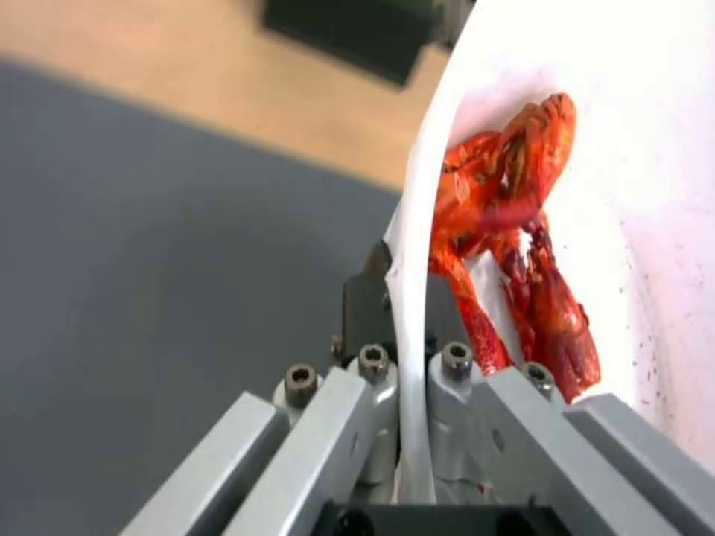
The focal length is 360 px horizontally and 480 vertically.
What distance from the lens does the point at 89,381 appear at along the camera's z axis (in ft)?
0.775

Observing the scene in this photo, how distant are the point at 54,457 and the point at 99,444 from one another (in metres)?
0.023

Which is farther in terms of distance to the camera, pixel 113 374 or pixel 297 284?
pixel 297 284

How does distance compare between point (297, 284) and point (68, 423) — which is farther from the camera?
point (297, 284)

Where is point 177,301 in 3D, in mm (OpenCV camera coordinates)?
(-140, 18, 277)

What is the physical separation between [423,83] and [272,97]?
23.6cm

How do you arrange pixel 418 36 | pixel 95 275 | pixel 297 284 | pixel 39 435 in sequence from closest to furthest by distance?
pixel 39 435, pixel 95 275, pixel 297 284, pixel 418 36

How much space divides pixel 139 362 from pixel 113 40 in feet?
0.832

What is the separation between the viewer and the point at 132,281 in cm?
27.0

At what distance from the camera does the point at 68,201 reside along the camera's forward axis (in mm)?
273

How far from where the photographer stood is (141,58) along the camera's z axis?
35.2 cm

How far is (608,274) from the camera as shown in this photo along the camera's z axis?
0.219 metres

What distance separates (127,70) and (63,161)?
0.098 m

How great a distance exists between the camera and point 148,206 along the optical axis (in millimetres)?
296

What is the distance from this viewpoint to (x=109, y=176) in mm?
293

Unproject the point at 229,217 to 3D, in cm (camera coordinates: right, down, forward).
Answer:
(-11.5, -3.5, 32.1)

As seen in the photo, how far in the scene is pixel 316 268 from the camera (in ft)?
1.098
